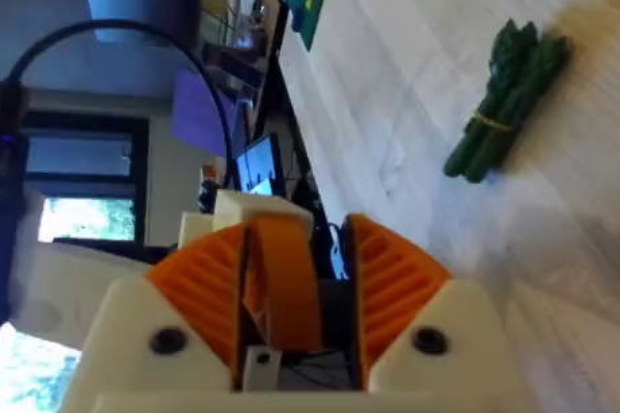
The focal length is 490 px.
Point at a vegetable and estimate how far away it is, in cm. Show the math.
Position in the image: (512, 99)
Opposite edges: (478, 182), (538, 31)
Span in pixels = √((538 − 478)² + (182 − 31)²) = 162 px
Actual span ≈ 9.0 cm
Distance from the camera = focal length × actual span ÷ span in pixels = 490 × 9.0 ÷ 162 = 27.2 cm
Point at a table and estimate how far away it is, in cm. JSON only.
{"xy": [609, 190], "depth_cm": 22.9}
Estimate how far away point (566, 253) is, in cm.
25.3
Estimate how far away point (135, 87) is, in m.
3.306
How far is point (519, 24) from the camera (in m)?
0.290
